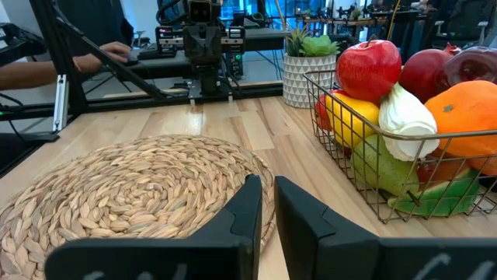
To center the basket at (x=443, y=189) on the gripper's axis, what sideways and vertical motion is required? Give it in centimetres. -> 20.8 centimetres right / 9.3 centimetres down
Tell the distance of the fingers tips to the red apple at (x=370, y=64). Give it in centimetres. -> 28.6 centimetres
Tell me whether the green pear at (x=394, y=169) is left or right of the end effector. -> right
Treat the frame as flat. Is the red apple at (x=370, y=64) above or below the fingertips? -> above
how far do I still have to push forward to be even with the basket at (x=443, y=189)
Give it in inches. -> 5.7 inches
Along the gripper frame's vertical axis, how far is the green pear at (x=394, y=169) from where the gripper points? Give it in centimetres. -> 7.6 centimetres down
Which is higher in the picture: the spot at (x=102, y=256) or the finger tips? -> the finger tips
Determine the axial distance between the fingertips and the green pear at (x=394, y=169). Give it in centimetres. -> 16.0 centimetres
